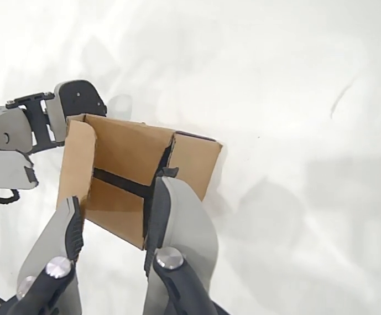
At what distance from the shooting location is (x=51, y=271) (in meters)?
0.071

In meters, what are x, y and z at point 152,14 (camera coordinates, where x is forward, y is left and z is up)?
(0.265, 0.037, 0.134)

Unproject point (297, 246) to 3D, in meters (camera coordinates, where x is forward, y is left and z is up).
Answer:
(0.213, -0.079, -0.066)

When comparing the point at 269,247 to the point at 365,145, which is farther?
the point at 269,247

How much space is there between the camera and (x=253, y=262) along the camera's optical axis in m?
0.225

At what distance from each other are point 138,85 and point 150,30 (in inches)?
1.98

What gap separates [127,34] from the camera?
27.8cm

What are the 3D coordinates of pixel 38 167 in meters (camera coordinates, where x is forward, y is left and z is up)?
(0.346, 0.218, -0.011)

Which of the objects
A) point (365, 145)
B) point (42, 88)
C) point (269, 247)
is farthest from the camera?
point (42, 88)

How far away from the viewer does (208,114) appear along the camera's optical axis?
9.56 inches

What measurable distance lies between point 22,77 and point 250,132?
0.331 meters

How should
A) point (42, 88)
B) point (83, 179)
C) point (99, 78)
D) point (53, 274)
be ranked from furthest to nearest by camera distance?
point (42, 88)
point (99, 78)
point (83, 179)
point (53, 274)

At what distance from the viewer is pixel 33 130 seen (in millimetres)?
215

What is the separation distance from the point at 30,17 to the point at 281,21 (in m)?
0.322

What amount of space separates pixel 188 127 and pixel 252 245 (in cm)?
11.5

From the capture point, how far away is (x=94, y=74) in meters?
0.297

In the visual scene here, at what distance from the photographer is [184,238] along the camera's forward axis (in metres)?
0.086

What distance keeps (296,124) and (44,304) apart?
202 mm

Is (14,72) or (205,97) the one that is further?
(14,72)

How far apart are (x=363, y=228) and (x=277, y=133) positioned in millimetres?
86

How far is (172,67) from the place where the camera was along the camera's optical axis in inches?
10.11

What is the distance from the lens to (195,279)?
7.5cm

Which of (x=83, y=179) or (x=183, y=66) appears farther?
(x=183, y=66)
